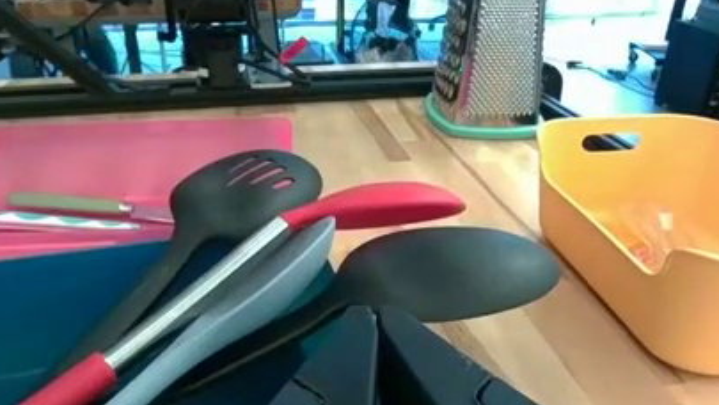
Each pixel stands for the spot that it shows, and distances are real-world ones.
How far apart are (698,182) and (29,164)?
517 mm

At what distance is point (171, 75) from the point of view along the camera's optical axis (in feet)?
2.433

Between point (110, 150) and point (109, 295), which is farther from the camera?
point (110, 150)

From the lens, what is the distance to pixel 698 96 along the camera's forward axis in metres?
3.248

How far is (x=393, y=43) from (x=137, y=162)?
11.584 ft

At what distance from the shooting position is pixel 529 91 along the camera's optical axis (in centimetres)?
62.0

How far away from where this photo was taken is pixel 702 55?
322.0cm

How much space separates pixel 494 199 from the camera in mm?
492

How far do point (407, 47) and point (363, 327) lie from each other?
12.570ft

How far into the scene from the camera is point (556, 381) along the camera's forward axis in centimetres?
30.1

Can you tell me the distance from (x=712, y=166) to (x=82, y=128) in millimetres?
479

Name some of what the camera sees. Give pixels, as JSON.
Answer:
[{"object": "grey-lilac spoon", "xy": [244, 306]}]

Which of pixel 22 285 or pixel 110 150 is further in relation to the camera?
pixel 110 150

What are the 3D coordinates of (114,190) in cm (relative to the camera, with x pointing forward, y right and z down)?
(48.4, -20.8, -1.0)

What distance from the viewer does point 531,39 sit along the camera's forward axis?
0.598 m

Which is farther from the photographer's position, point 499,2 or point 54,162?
point 499,2

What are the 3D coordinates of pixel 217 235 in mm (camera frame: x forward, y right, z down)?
(284, -71, 16)

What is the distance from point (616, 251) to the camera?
327 millimetres
